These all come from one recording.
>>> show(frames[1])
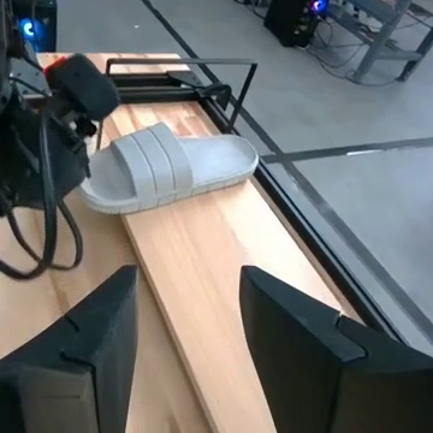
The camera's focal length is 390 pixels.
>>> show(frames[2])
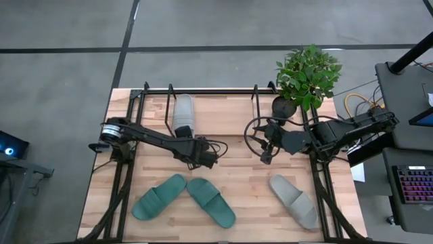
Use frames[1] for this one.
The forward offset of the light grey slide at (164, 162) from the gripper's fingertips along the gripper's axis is 344 millimeters.
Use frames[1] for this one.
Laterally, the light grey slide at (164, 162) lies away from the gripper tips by 9 millimeters to the left.
